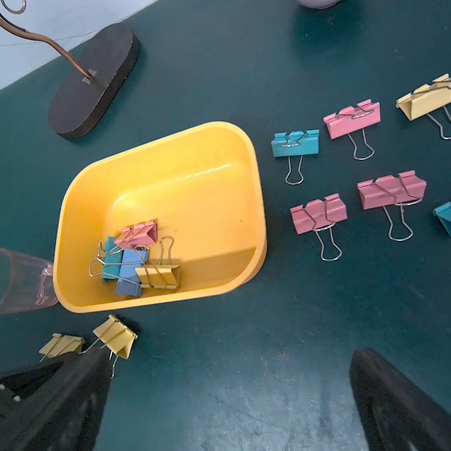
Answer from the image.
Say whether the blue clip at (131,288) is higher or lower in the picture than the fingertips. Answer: higher
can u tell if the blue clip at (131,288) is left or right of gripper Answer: left
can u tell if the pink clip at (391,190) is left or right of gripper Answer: right
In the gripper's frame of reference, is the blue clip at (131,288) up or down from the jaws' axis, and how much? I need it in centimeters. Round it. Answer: down by 12
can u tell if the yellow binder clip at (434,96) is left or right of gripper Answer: right
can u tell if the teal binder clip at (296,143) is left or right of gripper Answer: right
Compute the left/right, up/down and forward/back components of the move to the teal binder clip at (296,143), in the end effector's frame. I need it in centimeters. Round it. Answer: right by 8; up by 4; forward by 22
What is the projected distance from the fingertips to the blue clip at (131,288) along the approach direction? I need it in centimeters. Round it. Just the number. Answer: 18
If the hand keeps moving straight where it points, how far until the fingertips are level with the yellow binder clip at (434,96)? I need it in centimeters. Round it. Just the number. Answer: 22
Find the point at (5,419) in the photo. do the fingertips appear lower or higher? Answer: higher
